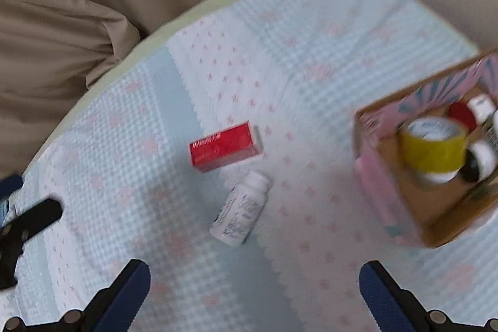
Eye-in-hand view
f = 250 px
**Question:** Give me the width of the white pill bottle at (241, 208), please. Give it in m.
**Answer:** About 0.051 m

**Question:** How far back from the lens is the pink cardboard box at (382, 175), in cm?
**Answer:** About 25.4 cm

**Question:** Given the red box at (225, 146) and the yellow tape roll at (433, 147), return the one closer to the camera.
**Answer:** The yellow tape roll

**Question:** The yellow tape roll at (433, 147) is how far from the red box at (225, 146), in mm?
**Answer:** About 282 mm

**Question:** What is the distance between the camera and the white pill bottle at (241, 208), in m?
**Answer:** About 0.332 m

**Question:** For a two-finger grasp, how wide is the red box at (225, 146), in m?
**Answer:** About 0.053 m

